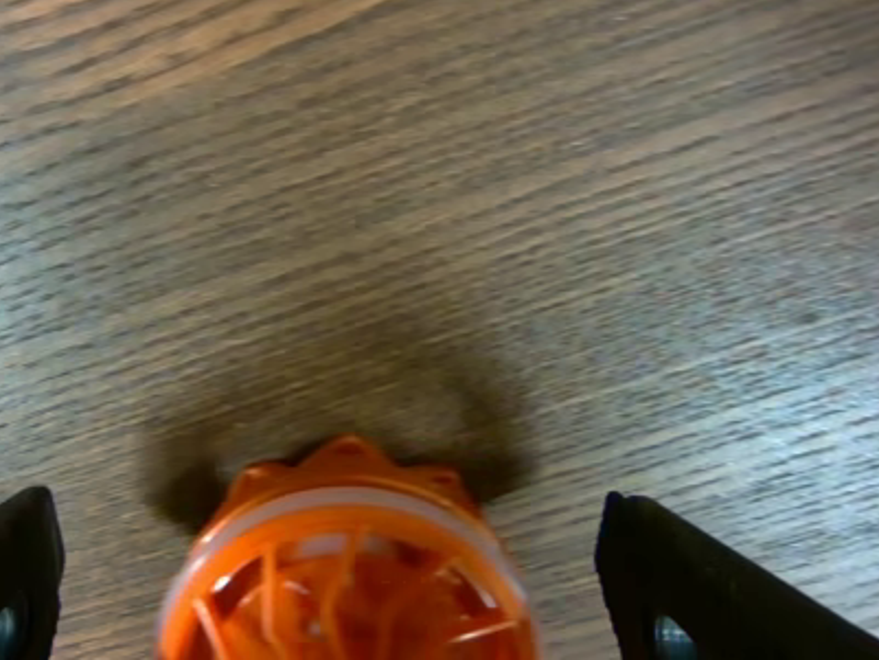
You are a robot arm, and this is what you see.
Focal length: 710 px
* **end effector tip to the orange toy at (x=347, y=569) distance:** 10 mm
